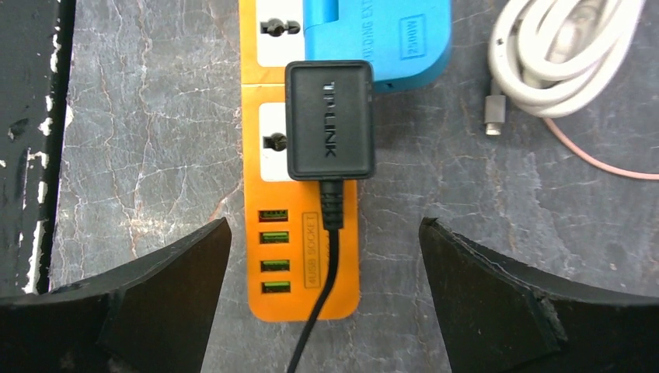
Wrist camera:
Give me the depth of the chunky blue adapter located at (389,39). Give it in millimeters.

It's 117 millimetres away.

Please report the distance between the lens and the flat orange power strip located at (300,194). Give it in millimeters.

144 millimetres from the camera.

The point at (152,33) or the boxy black TP-LINK plug located at (329,120): which one is nearer the camera?

The nearer one is the boxy black TP-LINK plug located at (329,120).

